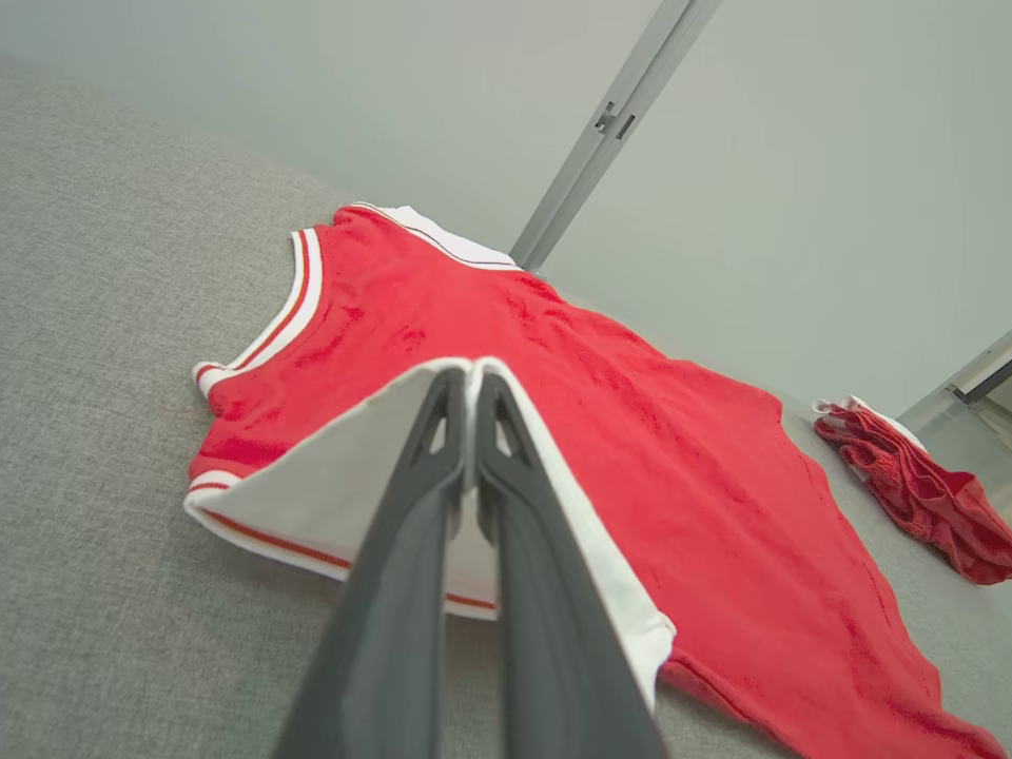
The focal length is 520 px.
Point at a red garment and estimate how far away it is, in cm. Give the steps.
Pixel: (934, 499)
Opposite edges: (900, 525), (944, 468)
Size in pixels = √((944 - 900)² + (525 - 468)²) = 72 px
Actual size ≈ 5.8 cm
Depth = focal length × actual size / size in pixels = 520 × 5.8 / 72 = 41.9 cm
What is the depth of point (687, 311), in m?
0.874
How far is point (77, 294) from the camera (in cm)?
20.4
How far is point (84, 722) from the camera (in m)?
0.122
